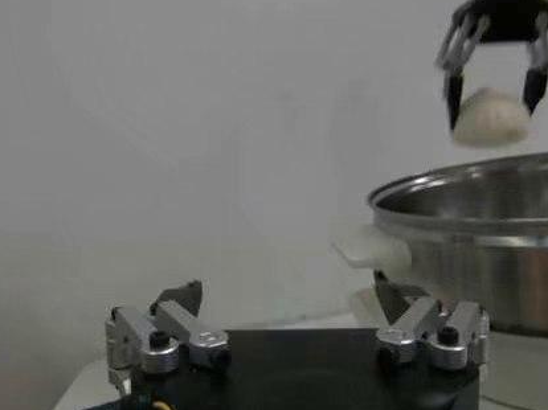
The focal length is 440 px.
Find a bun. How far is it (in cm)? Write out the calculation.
Pixel: (493, 115)
Endpoints: (491, 87), (491, 147)
Apparent size = 147 - 87 = 60 px
Real size: about 6.0 cm
Depth = focal length * real size / apparent size = 440 * 6.0 / 60 = 44.0 cm
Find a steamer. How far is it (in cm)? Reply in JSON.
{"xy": [542, 257], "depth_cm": 25.3}
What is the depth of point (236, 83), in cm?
64.0
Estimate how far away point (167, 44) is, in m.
0.628
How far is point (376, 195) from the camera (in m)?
0.436
